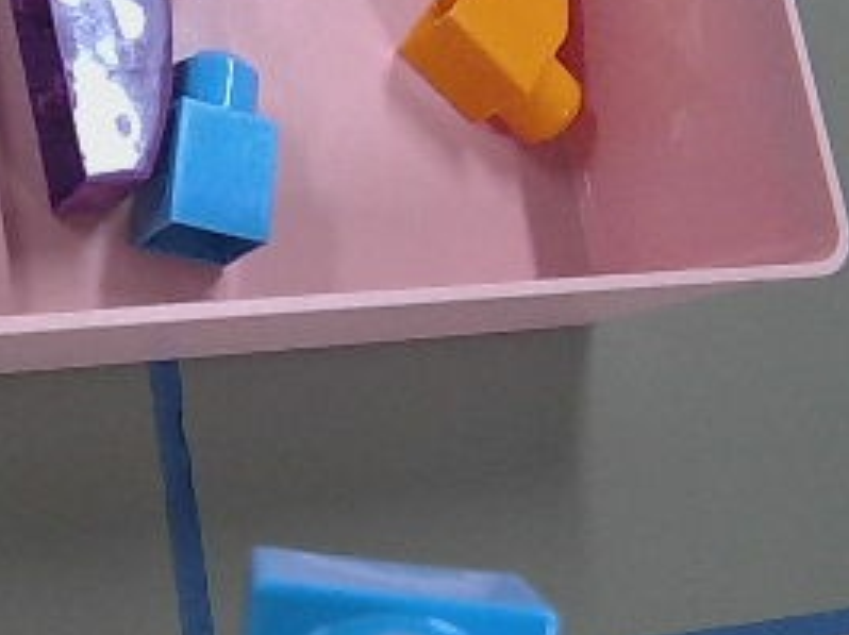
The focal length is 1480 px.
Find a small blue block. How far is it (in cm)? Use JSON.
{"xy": [205, 205], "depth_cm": 41.8}
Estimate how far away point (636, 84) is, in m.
0.494
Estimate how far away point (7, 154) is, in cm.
43.0
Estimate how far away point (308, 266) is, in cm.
46.5
